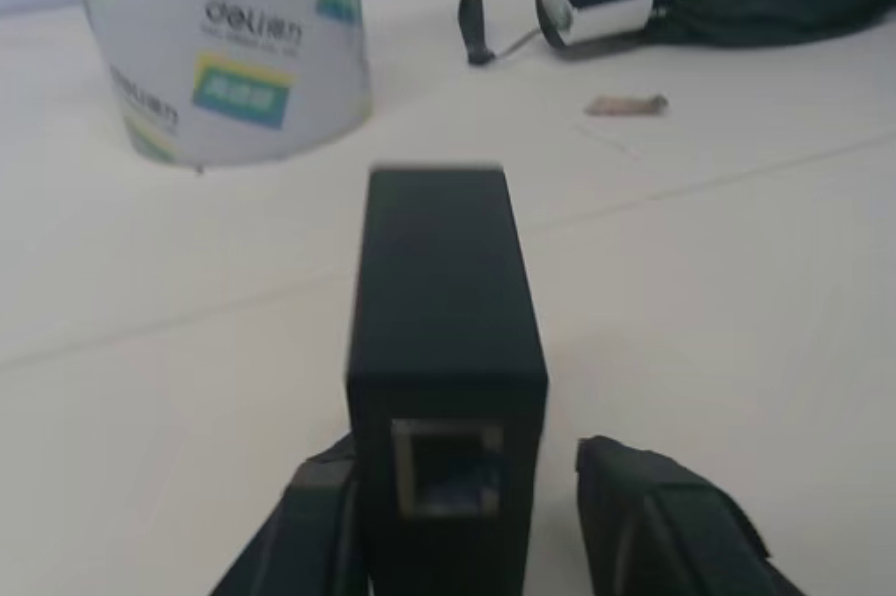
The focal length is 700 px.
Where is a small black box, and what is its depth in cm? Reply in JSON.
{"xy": [448, 375], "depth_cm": 6.9}
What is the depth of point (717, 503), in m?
0.073
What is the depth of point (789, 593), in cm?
6.4
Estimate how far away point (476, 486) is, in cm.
7.5
